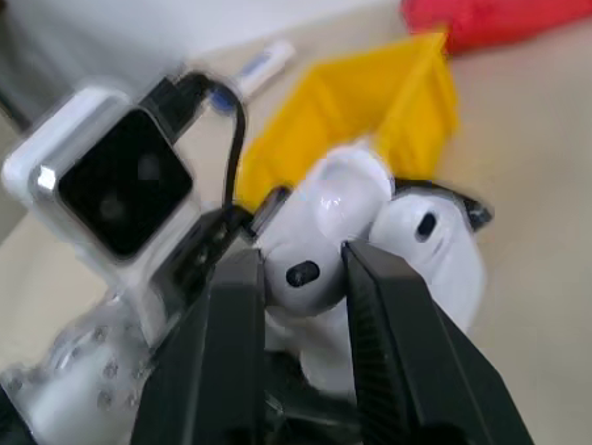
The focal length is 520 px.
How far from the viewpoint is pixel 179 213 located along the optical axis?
185 mm

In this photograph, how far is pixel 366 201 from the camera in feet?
0.36

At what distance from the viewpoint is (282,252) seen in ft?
0.33

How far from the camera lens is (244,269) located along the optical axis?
8.6 centimetres

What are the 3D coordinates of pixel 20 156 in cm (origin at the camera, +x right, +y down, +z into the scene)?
(-8.7, -2.1, 15.9)

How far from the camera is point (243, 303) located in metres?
0.07

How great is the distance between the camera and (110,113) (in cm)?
16.6

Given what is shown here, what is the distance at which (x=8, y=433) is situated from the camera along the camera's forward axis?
0.19 m

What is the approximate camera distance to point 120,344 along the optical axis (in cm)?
19.9

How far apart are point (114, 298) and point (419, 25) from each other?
1.468 feet

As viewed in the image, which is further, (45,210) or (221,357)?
(45,210)

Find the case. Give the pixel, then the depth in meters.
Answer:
[431,248], 0.118 meters

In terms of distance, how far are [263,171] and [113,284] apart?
0.709 ft

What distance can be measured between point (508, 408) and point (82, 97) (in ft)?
0.52

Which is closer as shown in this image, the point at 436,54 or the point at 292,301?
the point at 292,301

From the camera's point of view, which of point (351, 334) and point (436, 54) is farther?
point (436, 54)

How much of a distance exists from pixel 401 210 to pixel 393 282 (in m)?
0.04

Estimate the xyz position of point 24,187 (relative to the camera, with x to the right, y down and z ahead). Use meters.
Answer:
(-0.085, -0.011, 0.158)
